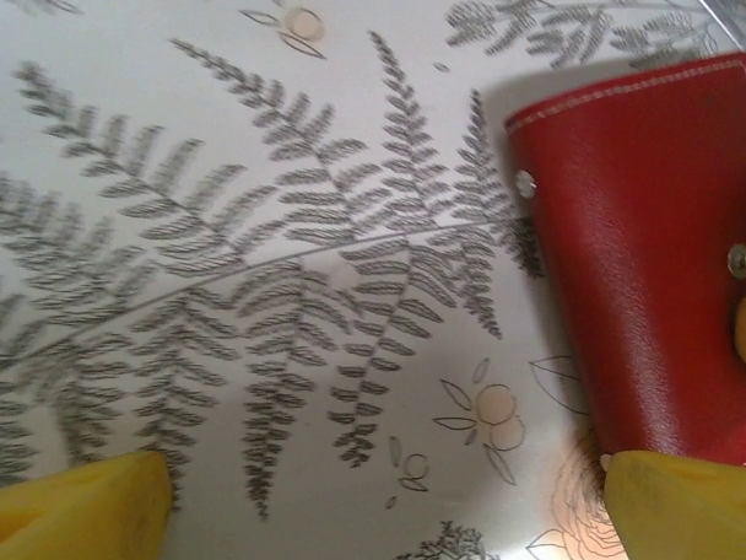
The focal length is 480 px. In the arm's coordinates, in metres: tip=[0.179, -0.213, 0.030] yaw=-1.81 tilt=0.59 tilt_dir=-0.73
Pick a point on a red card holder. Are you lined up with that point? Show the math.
Red card holder: at (653, 166)
Going straight down, the gripper lands at: (383, 449)
Gap right in the picture ≈ 0.060 m
Gap up in the picture ≈ 0.064 m
Picture right, in the arm's axes = (cos(yaw), sin(yaw)) = (cos(-1.81), sin(-1.81)) = (-0.237, -0.972)
Picture up, in the arm's axes = (-sin(yaw), cos(yaw)) = (0.972, -0.237)
Move = gap right · picture right + gap up · picture up = 0.060 · (-0.237, -0.972) + 0.064 · (0.972, -0.237) = (0.048, -0.073) m
Goal = tip + move = (0.179, -0.213) + (0.048, -0.073) = (0.227, -0.286) m
Length of the move = √(0.048² + (-0.073)²) = 0.087 m
Lined up (within 0.02 m)? 0.087 ≥ 0.02, so no
